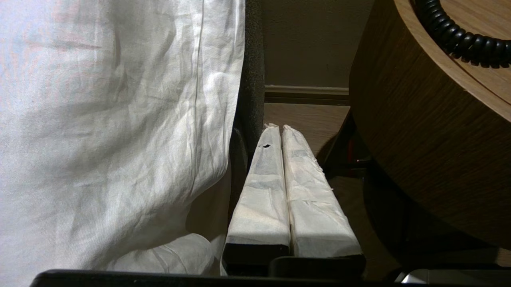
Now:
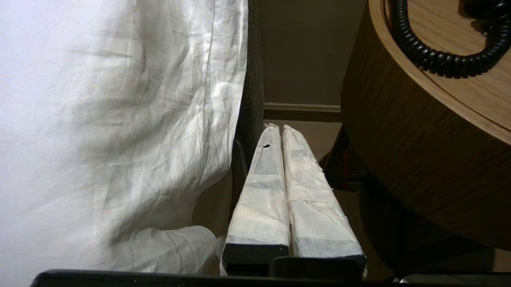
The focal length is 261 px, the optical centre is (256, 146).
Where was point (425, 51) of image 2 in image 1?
[459, 34]
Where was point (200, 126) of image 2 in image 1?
[191, 126]
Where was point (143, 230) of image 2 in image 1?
[123, 256]
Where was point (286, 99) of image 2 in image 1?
[288, 81]
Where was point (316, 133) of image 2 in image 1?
[320, 117]
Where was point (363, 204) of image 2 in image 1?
[367, 191]
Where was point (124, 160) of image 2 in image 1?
[96, 176]
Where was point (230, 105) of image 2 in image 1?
[225, 99]
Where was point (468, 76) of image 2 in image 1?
[509, 65]
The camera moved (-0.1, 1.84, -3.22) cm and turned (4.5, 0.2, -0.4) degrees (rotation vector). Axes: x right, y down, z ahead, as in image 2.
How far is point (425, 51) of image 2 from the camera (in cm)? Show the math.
In image 1: (459, 34)
Lens distortion: small
Without the rotation = (459, 34) rotated by (-4.5, -0.2, 0.4) degrees = (452, 59)
Parallax in x = 452 - 425 = 27 px
Pixels from centre = 452 - 256 = 196 px
Depth = (focal length × move right - pixels from centre × move ahead) / parallax = (261 × (-0.1) - 196 × (-3.22)) / 27 = (-26.1 - (-631.12)) / 27 = 605.02 / 27 = 22.4 cm
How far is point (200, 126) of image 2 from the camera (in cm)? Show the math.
In image 1: (191, 126)
Lens distortion: small
Without the rotation = (191, 126) rotated by (-4.5, -0.2, 0.4) degrees = (190, 146)
Parallax in y = 146 - 126 = 20 px
Pixels from centre = 146 - 146 = 0 px
Depth = (focal length × move down - pixels from centre × move ahead) / parallax = (261 × 1.84 - 0 × (-3.22)) / 20 = (480.24 - 0) / 20 = 480.24 / 20 = 24.0 cm
